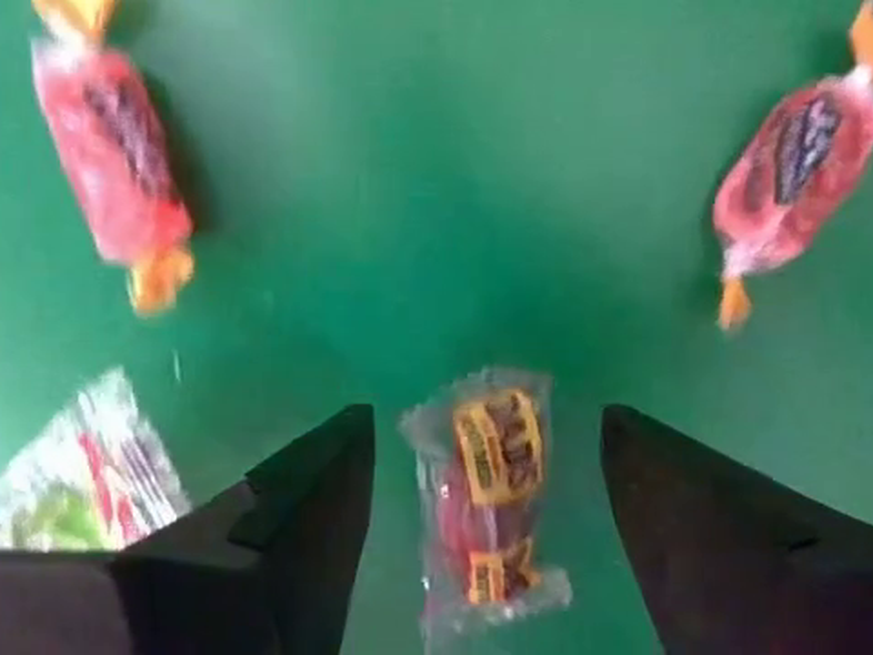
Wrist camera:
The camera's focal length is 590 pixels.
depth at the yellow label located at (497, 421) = 11 centimeters
